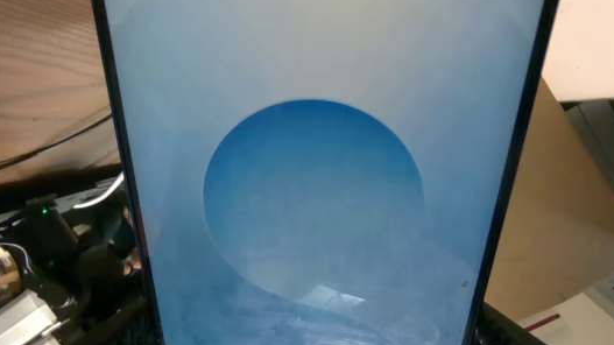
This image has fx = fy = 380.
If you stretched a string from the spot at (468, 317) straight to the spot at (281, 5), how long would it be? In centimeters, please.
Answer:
7.6 cm
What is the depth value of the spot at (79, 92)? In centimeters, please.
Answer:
33.7 cm
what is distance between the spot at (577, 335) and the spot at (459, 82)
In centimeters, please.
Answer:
330.7 cm
